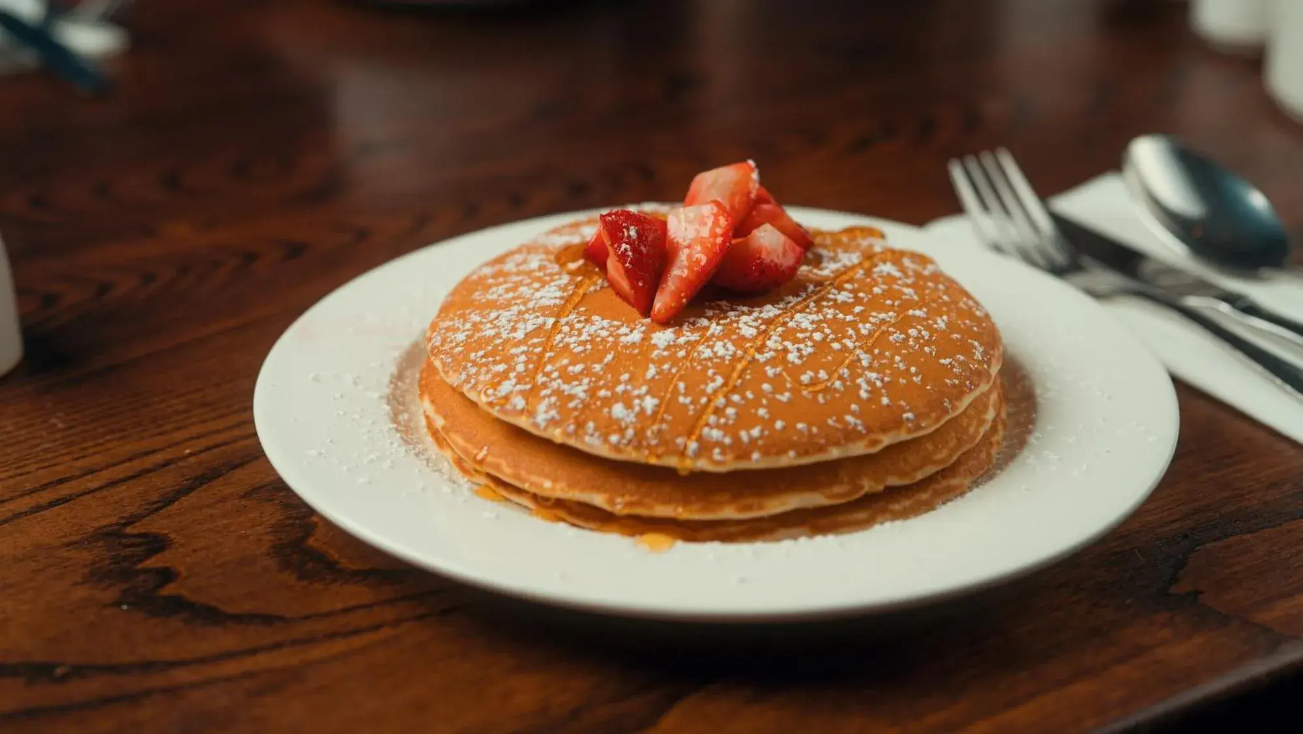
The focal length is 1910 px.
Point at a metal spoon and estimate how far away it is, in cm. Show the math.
Position in the image: (1204, 206)
Edge pixels: (1126, 150), (1285, 264)
Size in the image = √((1285 - 1126)² + (264 - 150)²) = 196 px
Physical size ≈ 7.5 cm
Distance = focal length · physical size / size in the image = 1910 · 7.5 / 196 = 73.1 cm
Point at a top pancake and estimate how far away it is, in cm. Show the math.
Position in the image: (718, 356)
Edge pixels: (433, 352), (1000, 360)
Size in the image = √((1000 - 433)² + (360 - 352)²) = 567 px
Physical size ≈ 15.8 cm
Distance = focal length · physical size / size in the image = 1910 · 15.8 / 567 = 53.2 cm
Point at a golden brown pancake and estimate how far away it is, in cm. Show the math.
Position in the image: (689, 487)
Edge pixels: (443, 437), (967, 448)
Size in the image = √((967 - 443)² + (448 - 437)²) = 524 px
Physical size ≈ 14.1 cm
Distance = focal length · physical size / size in the image = 1910 · 14.1 / 524 = 51.4 cm
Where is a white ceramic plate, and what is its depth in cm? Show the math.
Position in the image: (717, 579)
Edge pixels: (267, 448), (1167, 461)
Size in the image = √((1167 - 267)² + (461 - 448)²) = 900 px
Physical size ≈ 23.7 cm
Distance = focal length · physical size / size in the image = 1910 · 23.7 / 900 = 50.3 cm
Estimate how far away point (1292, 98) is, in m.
0.923
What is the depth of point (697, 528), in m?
0.507
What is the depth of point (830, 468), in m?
0.516
